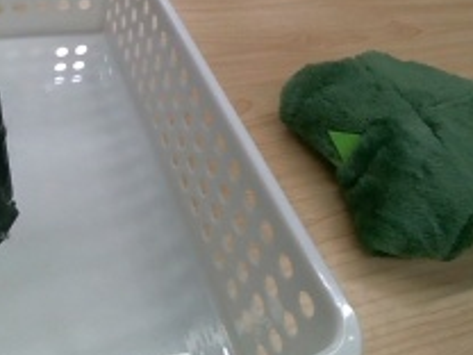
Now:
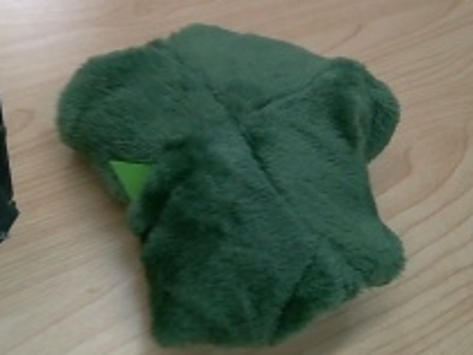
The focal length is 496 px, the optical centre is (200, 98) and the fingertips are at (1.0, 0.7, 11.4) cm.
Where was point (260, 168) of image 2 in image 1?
[439, 142]
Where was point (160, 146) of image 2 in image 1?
[367, 122]
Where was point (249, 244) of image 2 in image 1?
[436, 187]
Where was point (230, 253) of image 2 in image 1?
[423, 191]
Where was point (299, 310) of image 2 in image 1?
[472, 231]
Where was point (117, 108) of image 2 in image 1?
[331, 97]
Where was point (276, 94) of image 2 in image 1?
[444, 98]
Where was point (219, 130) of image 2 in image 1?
[407, 116]
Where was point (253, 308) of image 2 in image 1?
[440, 228]
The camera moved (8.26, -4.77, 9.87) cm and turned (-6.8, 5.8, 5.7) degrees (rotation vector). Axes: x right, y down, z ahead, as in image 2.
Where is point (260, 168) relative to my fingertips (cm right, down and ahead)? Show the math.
In image 1: (439, 142)
Lens distortion: small
Without the rotation = (439, 142) rotated by (6.8, -5.8, -5.7) degrees = (380, 62)
Shift in x = 380 - 260 = 120 px
Pixels from centre = 380 - 200 = 180 px
Depth = (focal length * move right - pixels from centre * move ahead) / shift = (496 * 8.26 - 180 * 9.87) / 120 = (4096.96 - 1776.6) / 120 = 2320.36 / 120 = 19.3 cm
Right of the camera = (x - centre x) * depth / focal length = (260 - 200) * 19.3 / 496 = 2.3 cm
Down from the camera = (y - centre y) * depth / focal length = (168 - 98) * 19.3 / 496 = 2.7 cm
From the fingertips = (right, down, depth) - fingertips = (2.3, 2.7, 19.3) - (1.0, 0.7, 11.4) = (1.3, 2.0, 7.9) cm
Between the fingers? no
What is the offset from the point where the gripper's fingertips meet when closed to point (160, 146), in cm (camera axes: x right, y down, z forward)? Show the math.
In image 1: (367, 122)
Lens distortion: small
Without the rotation = (367, 122) rotated by (6.8, -5.8, -5.7) degrees = (312, 49)
Shift in x = 312 - 160 = 152 px
Pixels from centre = 312 - 200 = 112 px
Depth = (focal length * move right - pixels from centre * move ahead) / shift = (496 * 8.26 - 112 * 9.87) / 152 = (4096.96 - 1105.44) / 152 = 2991.52 / 152 = 19.7 cm
Right of the camera = (x - centre x) * depth / focal length = (160 - 200) * 19.7 / 496 = -1.6 cm
Down from the camera = (y - centre y) * depth / focal length = (146 - 98) * 19.7 / 496 = 1.9 cm
From the fingertips = (right, down, depth) - fingertips = (-1.6, 1.9, 19.7) - (1.0, 0.7, 11.4) = (-2.6, 1.2, 8.3) cm
Between the fingers? no
